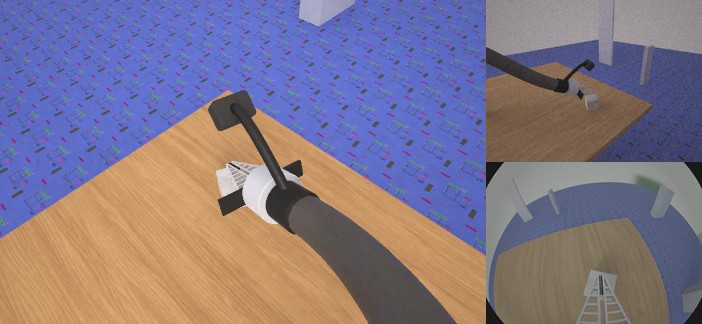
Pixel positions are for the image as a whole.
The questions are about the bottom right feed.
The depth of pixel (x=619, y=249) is 0.223m.
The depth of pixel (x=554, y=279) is 0.181m.
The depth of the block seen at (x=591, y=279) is 0.133m.
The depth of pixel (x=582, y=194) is 2.150m.
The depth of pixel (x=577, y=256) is 0.218m.
